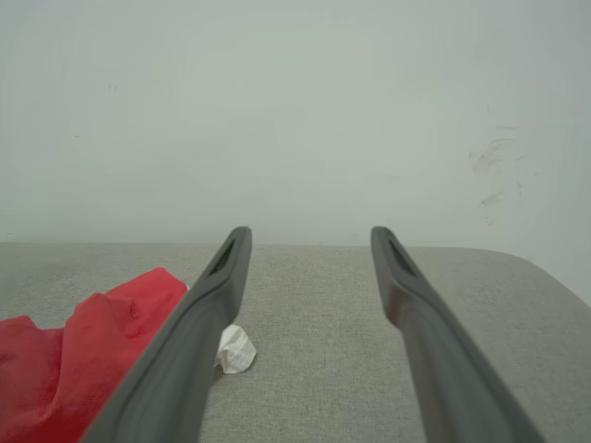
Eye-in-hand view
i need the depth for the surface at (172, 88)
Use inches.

22.6 in

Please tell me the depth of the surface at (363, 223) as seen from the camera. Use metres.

0.650 m

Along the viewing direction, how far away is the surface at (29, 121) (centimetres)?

62.9 cm

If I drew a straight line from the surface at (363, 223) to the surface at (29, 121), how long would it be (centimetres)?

74.3 cm

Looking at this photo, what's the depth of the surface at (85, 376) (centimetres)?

19.0 cm

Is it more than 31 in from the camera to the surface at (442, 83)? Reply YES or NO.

NO

